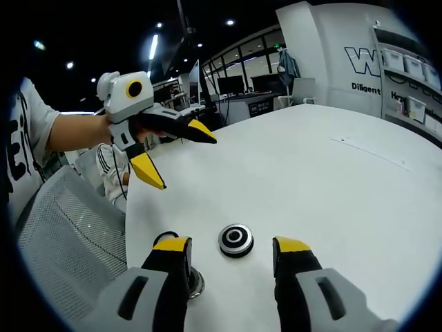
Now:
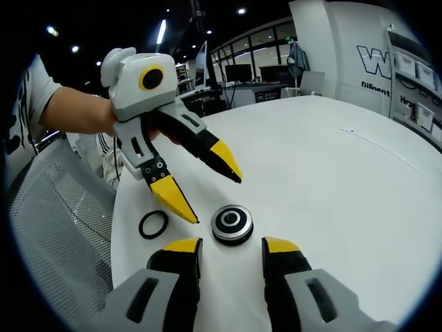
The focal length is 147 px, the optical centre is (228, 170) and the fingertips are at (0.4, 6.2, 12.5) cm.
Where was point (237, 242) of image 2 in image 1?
[240, 255]
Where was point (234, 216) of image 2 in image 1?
[237, 234]
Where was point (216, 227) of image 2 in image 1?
[222, 243]
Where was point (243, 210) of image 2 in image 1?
[244, 228]
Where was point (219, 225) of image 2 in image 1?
[225, 242]
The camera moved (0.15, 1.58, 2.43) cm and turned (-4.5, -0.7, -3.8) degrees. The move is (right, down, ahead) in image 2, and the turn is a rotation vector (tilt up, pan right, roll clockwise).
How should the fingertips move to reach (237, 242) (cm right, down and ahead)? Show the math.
Match in image 1: (240, 255)
Lens distortion: too large to triangulate
Depth ≈ 12.8 cm
Right of the camera ≈ 0.9 cm
Down from the camera ≈ 6.9 cm
From the fingertips = (right, down, depth) - fingertips = (0.9, 6.9, 12.8) - (0.4, 6.2, 12.5) = (0.5, 0.7, 0.3) cm
Between the fingers? yes
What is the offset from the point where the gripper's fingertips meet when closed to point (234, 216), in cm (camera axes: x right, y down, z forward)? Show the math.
Match in image 1: (237, 234)
Lens distortion: small
Corrected for the turn = (237, 234) rotated by (4.5, 0.7, 3.8) degrees = (235, 221)
Parallax in y = 221 - 216 = 5 px, too small to triangulate
Depth ≈ 13.7 cm
Right of the camera ≈ 0.6 cm
Down from the camera ≈ 4.5 cm
From the fingertips = (right, down, depth) - fingertips = (0.6, 4.5, 13.7) - (0.4, 6.2, 12.5) = (0.2, -1.7, 1.2) cm
Between the fingers? maybe
